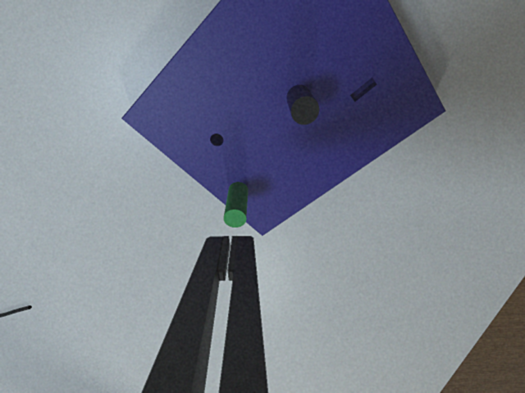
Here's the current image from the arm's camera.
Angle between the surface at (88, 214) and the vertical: 90°
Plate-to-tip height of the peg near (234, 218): 1 inch
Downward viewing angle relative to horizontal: 57°
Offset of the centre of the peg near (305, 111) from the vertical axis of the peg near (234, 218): 2 inches
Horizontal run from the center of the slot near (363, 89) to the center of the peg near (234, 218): 3 inches
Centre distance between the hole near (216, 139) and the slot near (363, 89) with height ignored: 3 inches
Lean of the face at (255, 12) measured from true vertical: 90°
